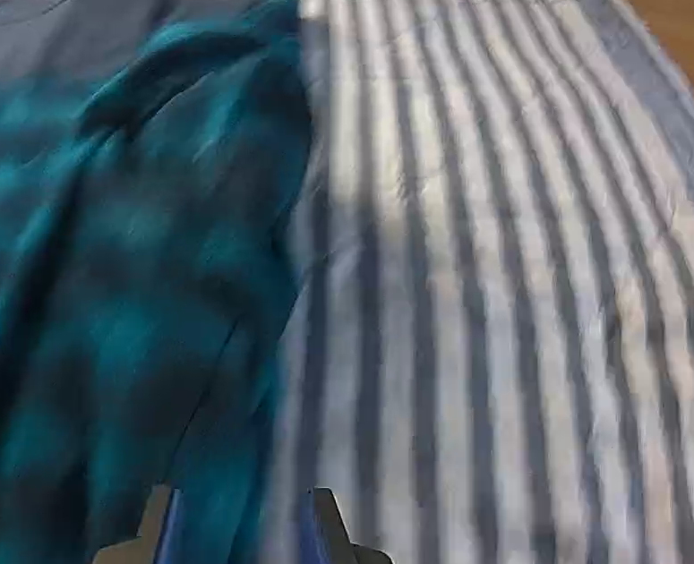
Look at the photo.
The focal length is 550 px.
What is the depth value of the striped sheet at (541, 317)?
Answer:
0.226 metres.
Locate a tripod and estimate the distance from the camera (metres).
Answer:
Tripod not visible.
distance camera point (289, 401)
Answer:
0.212 metres.
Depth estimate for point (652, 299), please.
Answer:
0.226 metres.
